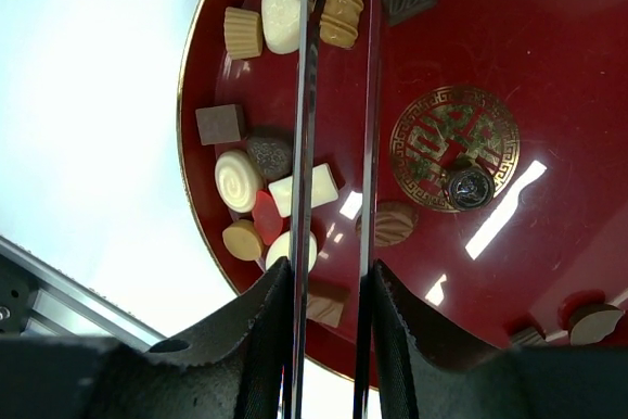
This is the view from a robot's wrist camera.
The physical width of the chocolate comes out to 26 mm.
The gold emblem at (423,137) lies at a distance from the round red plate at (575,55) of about 84 mm.
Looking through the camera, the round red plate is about 210 mm away.
